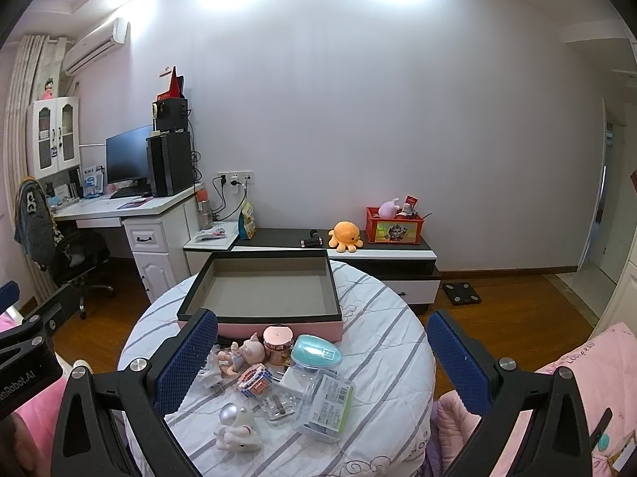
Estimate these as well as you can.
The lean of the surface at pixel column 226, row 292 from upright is 89°.
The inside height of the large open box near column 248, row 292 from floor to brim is 49 millimeters.
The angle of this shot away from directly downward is 66°.
